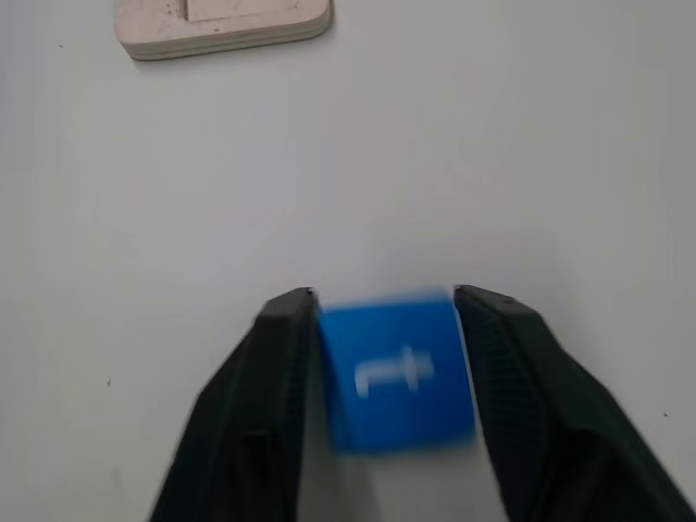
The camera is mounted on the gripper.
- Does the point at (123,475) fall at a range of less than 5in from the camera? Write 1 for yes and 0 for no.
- 1
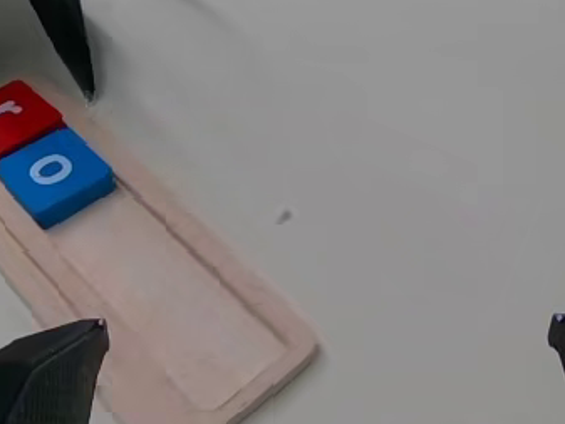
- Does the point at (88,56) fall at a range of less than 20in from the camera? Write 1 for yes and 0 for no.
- 1
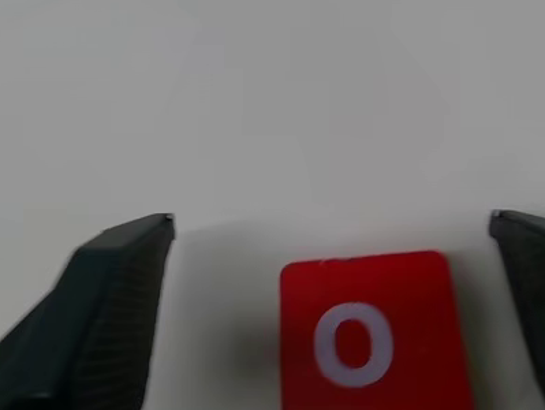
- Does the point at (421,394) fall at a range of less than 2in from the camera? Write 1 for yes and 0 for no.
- 0
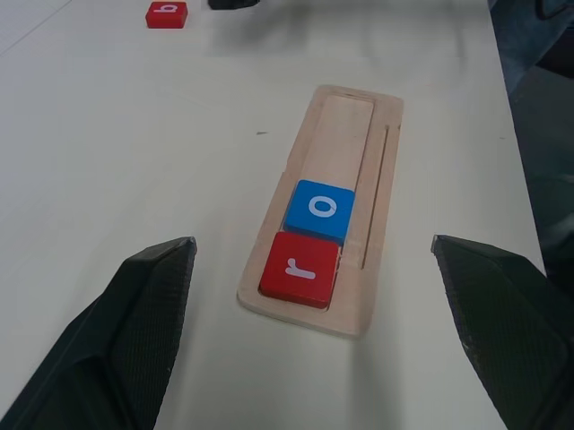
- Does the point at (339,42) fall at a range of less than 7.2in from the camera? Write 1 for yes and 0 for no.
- 0
